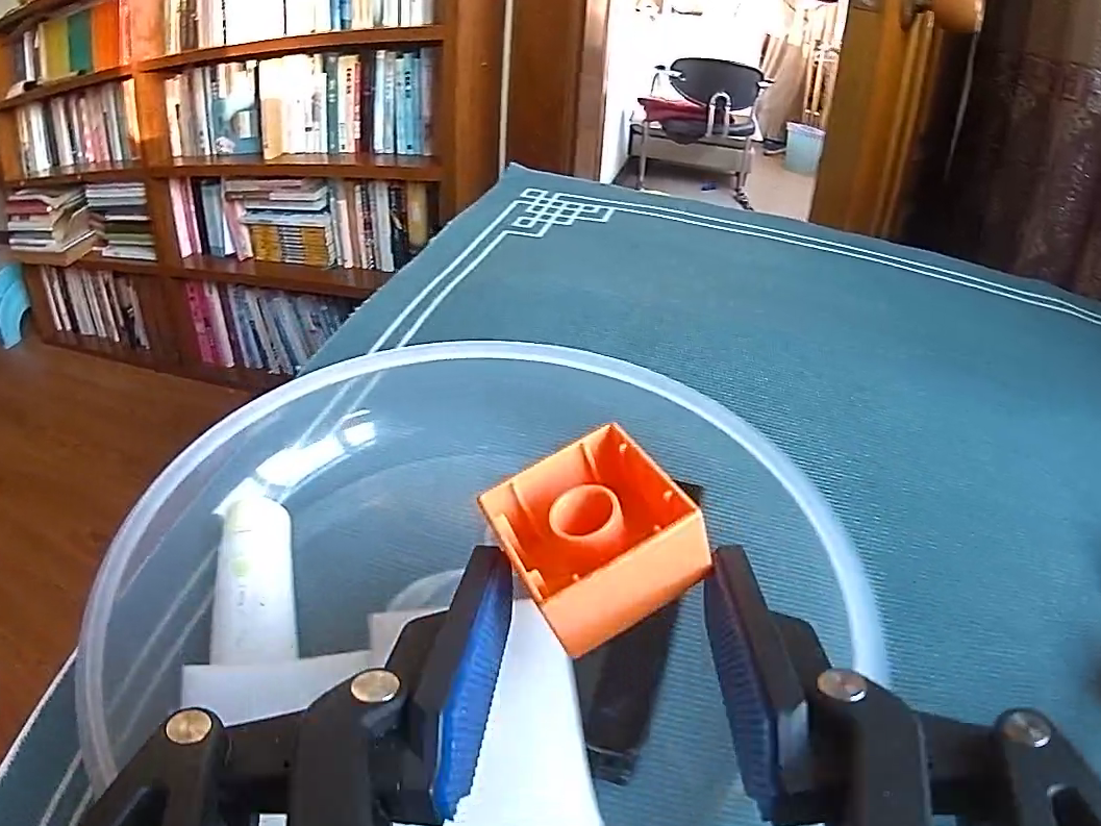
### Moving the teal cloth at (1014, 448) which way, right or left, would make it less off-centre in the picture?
left

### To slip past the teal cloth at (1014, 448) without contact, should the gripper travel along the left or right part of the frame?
left

